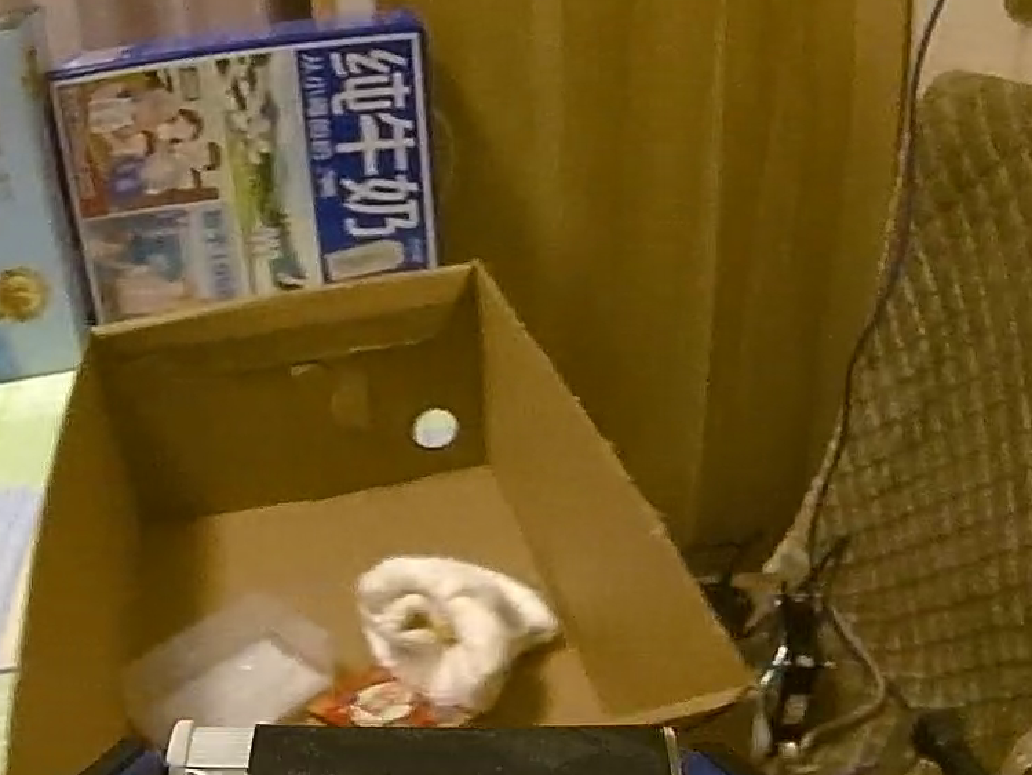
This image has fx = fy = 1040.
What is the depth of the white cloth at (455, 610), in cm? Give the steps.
Actual span ~ 6.2 cm
Endpoints: (394, 674), (494, 571)
Apparent span = sqrt((494 - 394)**2 + (674 - 571)**2) = 144 px
Depth = focal length * actual span / apparent span = 1040 * 6.2 / 144 = 44.8 cm
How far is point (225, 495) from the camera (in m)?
0.577
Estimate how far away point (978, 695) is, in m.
0.735
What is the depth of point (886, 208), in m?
0.915
